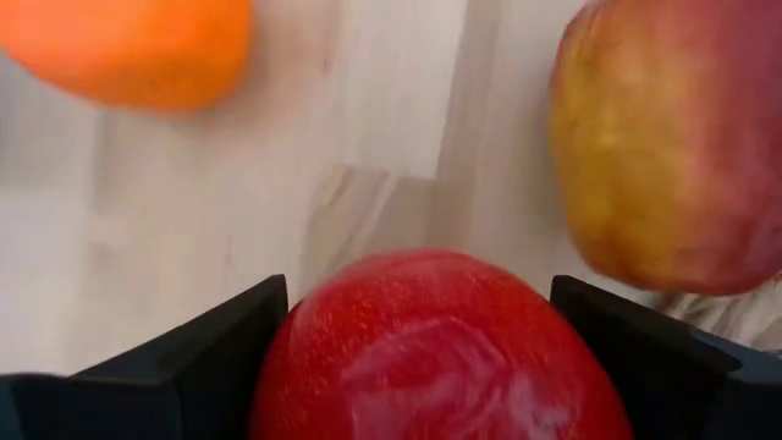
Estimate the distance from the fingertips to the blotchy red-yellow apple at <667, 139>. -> about 6.6 cm
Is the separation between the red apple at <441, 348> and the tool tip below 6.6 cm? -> yes
